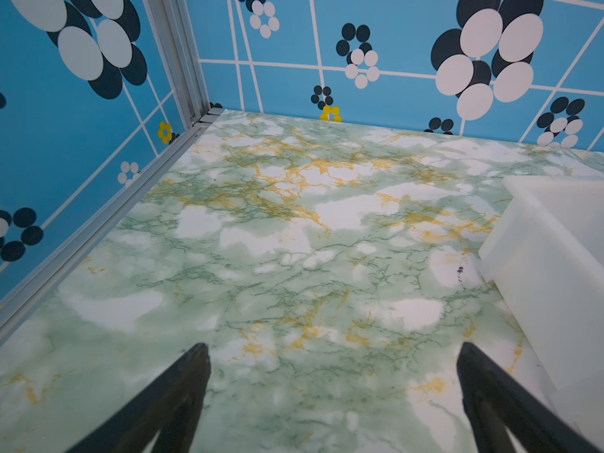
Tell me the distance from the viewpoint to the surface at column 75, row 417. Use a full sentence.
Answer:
Seen from the camera, the surface at column 75, row 417 lies at a depth of 16.5 cm.
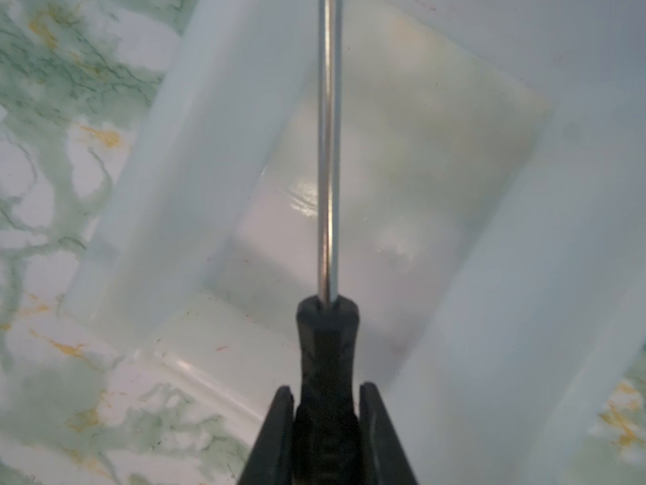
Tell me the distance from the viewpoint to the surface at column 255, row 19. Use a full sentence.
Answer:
Seen from the camera, the surface at column 255, row 19 lies at a depth of 7.4 cm.
